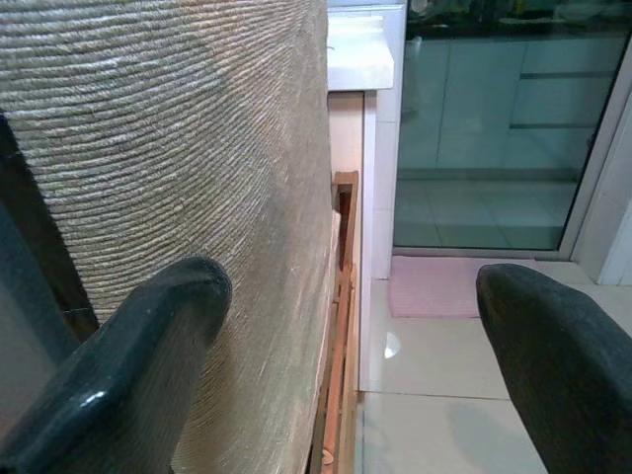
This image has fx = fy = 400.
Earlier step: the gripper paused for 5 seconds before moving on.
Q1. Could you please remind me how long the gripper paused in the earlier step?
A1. 5 seconds

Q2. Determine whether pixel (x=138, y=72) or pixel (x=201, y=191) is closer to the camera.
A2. pixel (x=138, y=72)

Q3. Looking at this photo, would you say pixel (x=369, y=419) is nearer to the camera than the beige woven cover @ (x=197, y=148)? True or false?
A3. False

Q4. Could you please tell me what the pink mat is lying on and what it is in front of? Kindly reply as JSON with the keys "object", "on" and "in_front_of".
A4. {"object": "pink mat", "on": "tiled floor", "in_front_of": "glass door"}

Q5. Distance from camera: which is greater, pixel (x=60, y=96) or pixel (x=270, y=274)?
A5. pixel (x=270, y=274)

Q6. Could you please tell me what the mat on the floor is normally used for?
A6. Wiping feet

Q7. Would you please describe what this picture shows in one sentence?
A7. Two dark gripper fingers are in the foreground of an indoor space, with a ribbed beige woven material on the left and, beyond it, a pale tiled floor, a pink mat and a glass door.

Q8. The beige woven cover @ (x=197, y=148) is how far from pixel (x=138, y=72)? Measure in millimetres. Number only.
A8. 23

